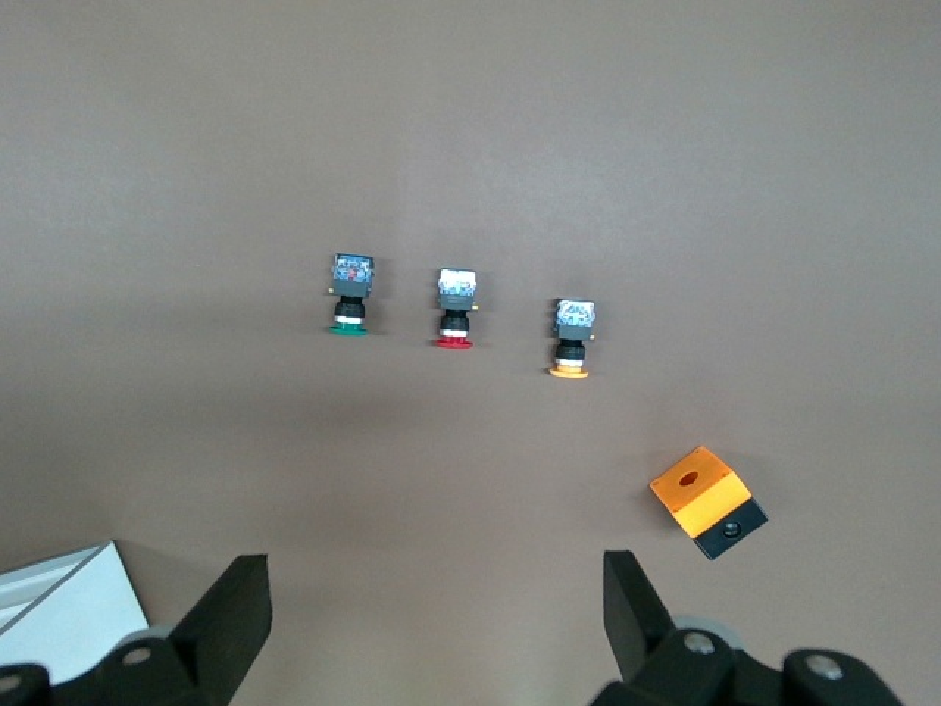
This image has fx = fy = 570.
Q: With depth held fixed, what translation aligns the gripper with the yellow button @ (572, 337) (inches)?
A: right 4.4 inches, up 1.2 inches
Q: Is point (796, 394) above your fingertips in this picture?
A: yes
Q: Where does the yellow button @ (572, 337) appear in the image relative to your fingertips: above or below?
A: above
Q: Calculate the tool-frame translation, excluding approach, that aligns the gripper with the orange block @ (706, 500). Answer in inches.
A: right 9.3 inches, down 4.8 inches
